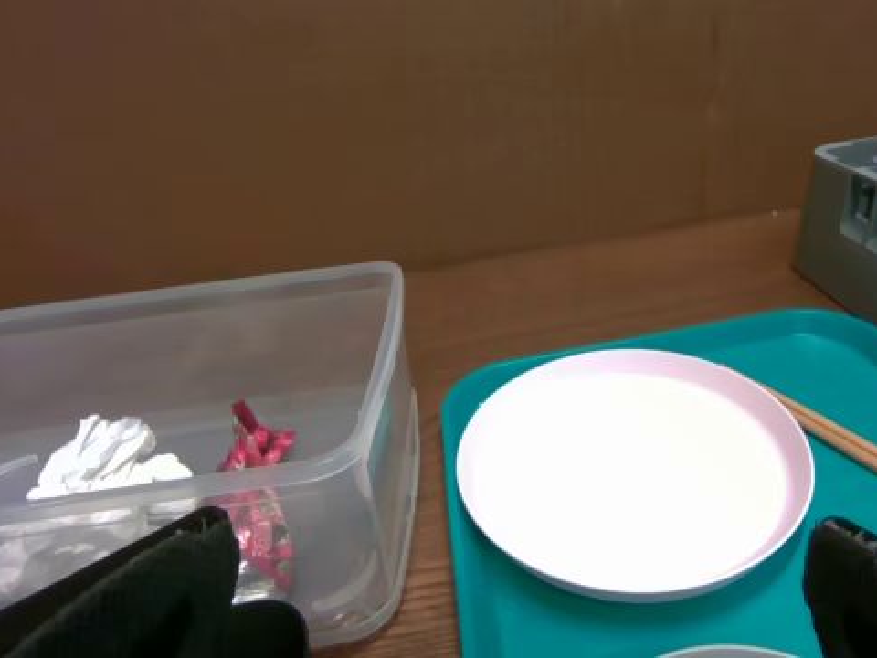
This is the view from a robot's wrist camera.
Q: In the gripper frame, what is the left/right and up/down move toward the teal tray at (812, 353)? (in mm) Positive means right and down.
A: [202, 125]
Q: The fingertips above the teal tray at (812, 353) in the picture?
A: no
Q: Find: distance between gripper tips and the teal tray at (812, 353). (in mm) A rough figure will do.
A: 380
